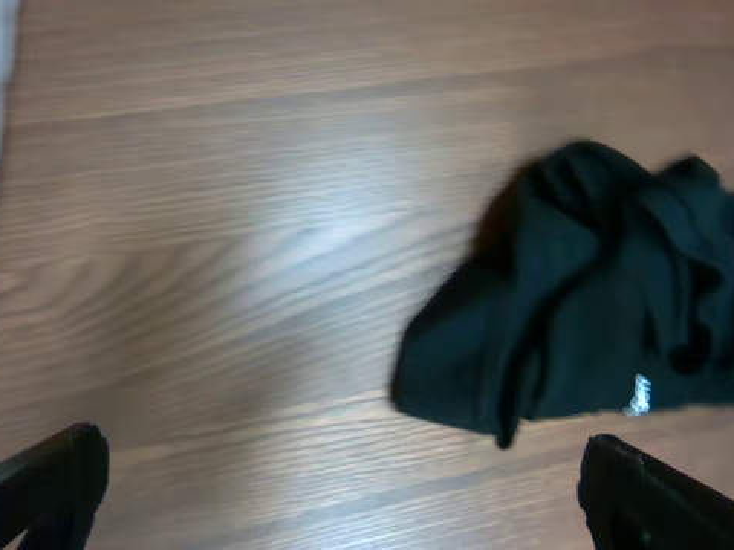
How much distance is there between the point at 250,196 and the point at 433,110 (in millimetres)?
144

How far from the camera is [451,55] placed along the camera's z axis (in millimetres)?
360

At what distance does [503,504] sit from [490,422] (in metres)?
0.08

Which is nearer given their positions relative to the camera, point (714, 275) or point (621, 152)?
point (714, 275)

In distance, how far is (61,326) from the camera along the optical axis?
12.04 inches

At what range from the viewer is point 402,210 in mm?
353

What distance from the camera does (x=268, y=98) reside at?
33.3cm

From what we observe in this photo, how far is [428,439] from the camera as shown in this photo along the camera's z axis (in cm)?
35.7

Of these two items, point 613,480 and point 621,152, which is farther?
point 621,152

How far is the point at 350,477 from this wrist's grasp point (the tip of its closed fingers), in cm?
27.2

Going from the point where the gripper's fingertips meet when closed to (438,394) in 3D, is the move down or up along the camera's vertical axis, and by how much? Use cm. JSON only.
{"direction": "down", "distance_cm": 4.6}

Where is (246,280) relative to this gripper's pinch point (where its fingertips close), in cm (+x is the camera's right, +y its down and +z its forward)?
(-7.6, -3.0, 23.5)

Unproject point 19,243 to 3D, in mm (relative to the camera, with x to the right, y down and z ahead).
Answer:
(-218, -20, 301)

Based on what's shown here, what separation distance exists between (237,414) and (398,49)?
277mm

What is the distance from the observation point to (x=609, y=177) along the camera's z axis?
13.64 inches

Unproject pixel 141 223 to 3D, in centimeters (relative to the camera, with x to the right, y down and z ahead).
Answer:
(-14.6, -3.3, 31.6)

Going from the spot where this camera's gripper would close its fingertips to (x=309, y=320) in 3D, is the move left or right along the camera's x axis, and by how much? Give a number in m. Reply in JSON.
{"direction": "left", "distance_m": 0.035}

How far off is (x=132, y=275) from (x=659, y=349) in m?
0.36

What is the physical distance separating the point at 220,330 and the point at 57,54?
0.671 ft

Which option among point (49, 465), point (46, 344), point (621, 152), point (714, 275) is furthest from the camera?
point (621, 152)

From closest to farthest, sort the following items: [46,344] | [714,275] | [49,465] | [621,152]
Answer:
[49,465]
[46,344]
[714,275]
[621,152]

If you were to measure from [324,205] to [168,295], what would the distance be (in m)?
0.12

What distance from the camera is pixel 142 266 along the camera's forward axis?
12.45 inches

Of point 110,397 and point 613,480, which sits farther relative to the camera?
point 110,397

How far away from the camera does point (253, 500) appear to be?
1.085 feet

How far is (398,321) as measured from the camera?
352mm

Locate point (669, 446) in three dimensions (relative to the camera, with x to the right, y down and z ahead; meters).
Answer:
(0.238, 0.136, 0.398)
